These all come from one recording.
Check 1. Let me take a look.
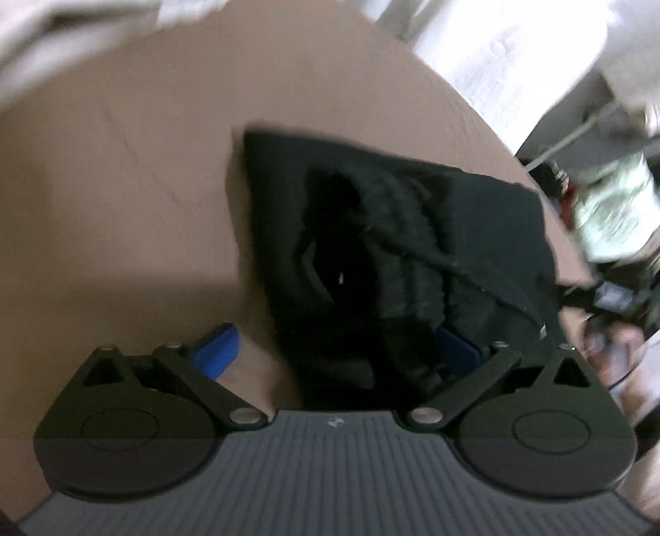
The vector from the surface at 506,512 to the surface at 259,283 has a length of 6 inches.
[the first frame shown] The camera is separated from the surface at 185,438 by 2 inches.
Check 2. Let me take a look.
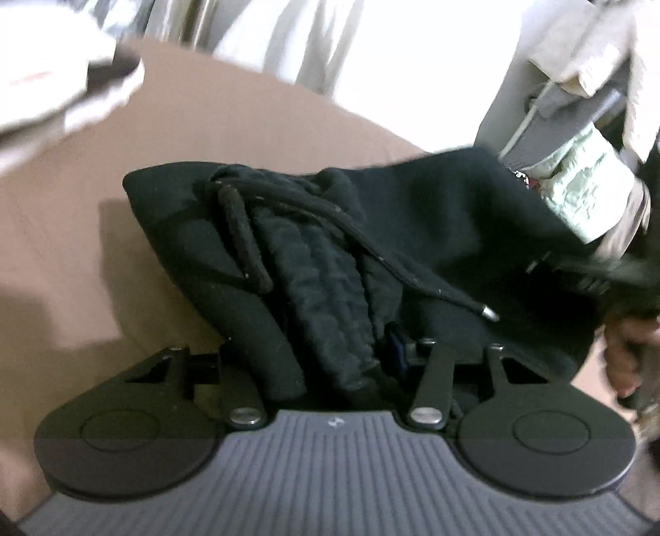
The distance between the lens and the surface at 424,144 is 25 inches.
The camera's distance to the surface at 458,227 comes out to 8 inches.
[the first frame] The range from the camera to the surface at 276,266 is 6 inches.
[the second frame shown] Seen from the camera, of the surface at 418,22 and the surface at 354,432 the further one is the surface at 418,22.
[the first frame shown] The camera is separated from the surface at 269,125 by 8 inches.
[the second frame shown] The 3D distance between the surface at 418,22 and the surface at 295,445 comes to 31 inches.
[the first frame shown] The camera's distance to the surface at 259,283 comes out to 6 inches.
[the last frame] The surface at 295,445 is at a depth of 2 inches.
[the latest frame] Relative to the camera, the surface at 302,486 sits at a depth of 2 inches.
